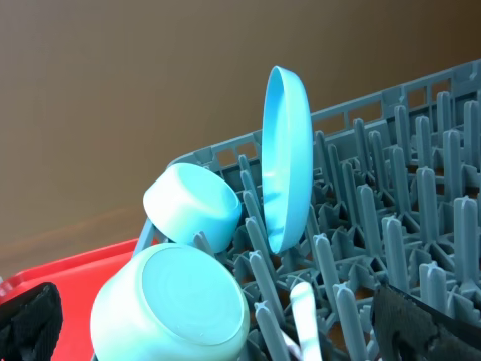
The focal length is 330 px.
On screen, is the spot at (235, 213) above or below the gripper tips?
In the photo, the spot at (235, 213) is above the gripper tips.
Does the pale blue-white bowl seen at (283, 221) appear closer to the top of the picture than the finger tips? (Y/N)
Y.
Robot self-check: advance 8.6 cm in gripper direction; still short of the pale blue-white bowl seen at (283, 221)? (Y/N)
Y.
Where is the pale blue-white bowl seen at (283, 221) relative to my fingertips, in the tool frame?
Shift 5.6 cm to the right, 7.7 cm down and 16.8 cm forward.
